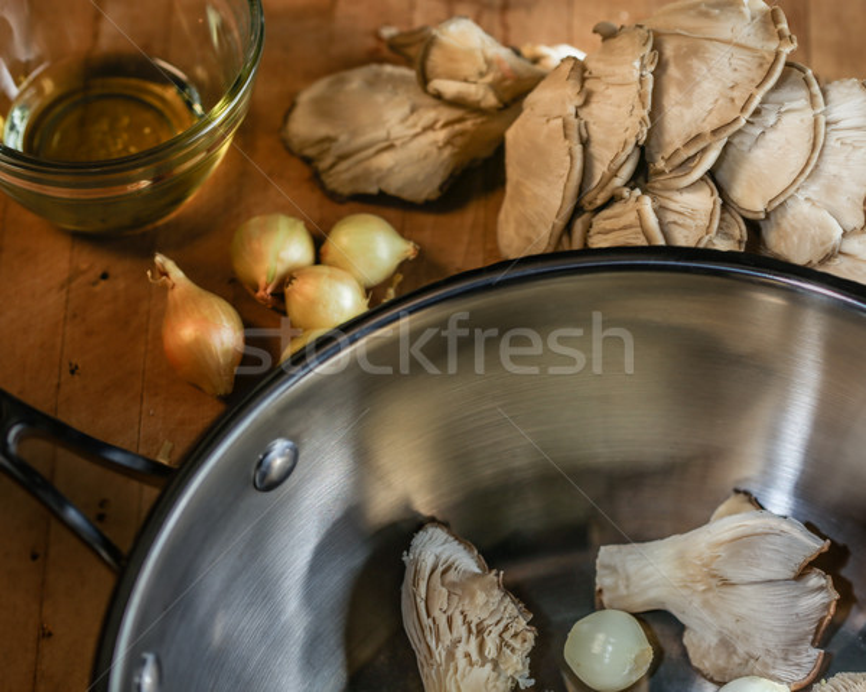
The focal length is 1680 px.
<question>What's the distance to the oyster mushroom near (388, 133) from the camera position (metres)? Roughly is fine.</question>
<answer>0.56 metres</answer>
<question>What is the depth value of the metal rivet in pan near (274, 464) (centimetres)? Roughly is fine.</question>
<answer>45 centimetres</answer>
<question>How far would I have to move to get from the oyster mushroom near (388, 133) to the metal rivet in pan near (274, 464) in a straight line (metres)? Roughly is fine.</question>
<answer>0.15 metres</answer>
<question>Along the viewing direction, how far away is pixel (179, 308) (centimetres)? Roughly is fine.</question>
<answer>53 centimetres</answer>
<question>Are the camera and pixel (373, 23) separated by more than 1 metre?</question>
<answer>No</answer>
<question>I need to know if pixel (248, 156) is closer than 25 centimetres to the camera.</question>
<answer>No</answer>
